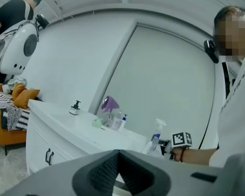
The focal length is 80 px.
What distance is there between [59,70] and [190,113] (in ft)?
6.497

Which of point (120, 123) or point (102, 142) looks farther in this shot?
point (120, 123)

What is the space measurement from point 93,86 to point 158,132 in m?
0.812

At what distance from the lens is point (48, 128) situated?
35.2cm

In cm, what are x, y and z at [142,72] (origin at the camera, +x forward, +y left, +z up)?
(107.5, -26.2, 35.0)

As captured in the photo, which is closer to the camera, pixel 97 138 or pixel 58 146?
pixel 58 146

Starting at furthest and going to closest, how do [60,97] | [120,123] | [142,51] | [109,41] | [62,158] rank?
[142,51] > [109,41] > [60,97] > [120,123] > [62,158]

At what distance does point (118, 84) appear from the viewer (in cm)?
107.2

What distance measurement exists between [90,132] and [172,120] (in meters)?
0.942

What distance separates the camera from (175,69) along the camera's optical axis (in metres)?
1.033

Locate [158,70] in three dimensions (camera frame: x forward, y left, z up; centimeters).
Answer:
(105.5, -47.5, 37.4)

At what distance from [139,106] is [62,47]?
169.0 centimetres

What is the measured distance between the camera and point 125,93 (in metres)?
1.035

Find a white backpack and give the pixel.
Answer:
(12,42)

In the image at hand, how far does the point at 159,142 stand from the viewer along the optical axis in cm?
35.6

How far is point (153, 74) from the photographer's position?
1.050m

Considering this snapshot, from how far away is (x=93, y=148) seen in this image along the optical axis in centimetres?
27.7

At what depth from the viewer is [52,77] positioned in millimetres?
1064
